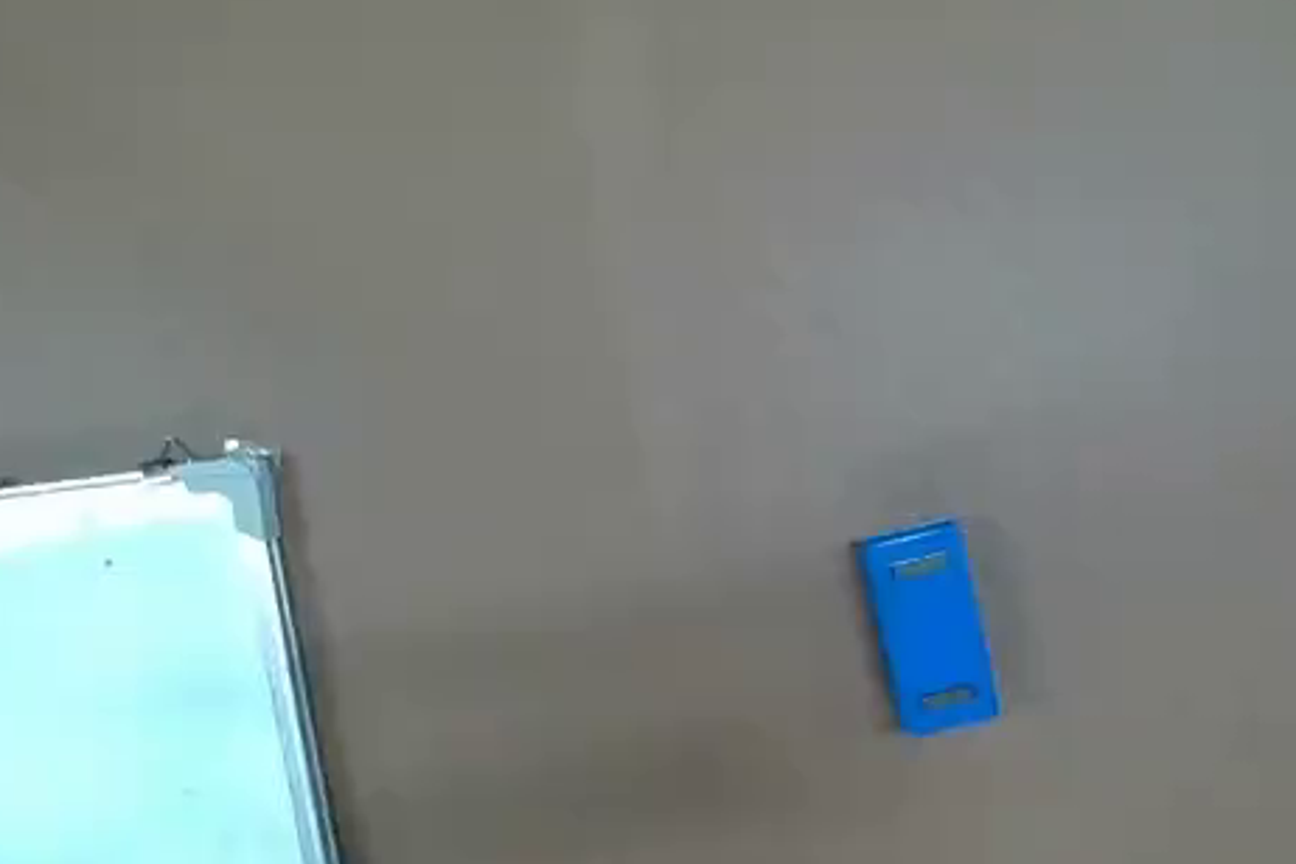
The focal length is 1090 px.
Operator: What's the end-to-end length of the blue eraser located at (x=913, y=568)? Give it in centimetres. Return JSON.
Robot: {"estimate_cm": 10.7}
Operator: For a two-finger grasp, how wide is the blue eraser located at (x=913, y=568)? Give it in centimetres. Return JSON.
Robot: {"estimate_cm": 5.4}
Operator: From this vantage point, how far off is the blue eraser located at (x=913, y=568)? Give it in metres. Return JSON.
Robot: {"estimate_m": 0.567}
